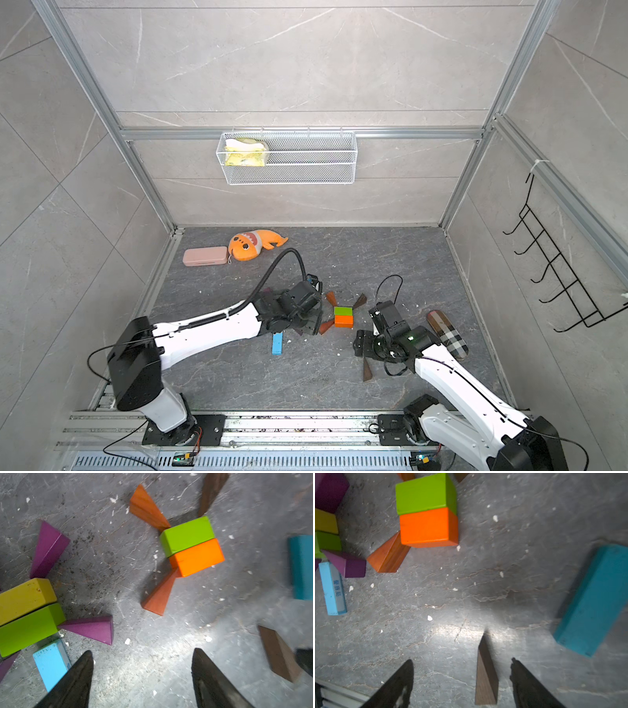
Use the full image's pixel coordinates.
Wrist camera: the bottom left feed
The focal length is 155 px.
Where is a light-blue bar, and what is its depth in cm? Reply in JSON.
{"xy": [51, 663], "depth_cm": 17.8}
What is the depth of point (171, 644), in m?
0.208
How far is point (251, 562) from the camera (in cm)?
22.8
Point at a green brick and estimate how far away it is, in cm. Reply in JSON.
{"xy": [187, 534], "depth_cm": 19.1}
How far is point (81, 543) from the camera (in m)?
0.206
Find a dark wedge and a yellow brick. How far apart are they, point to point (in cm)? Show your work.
Dark wedge: at (213, 486), depth ≈ 20.2 cm
Yellow brick: at (19, 601), depth ≈ 16.6 cm
Offset in the image plane ≈ 26.2 cm
Depth offset = 20.2 - 16.6 = 3.6 cm
Total distance = sqrt(offset in the image plane^2 + depth offset^2) = sqrt(26.2^2 + 3.6^2) = 26.4 cm
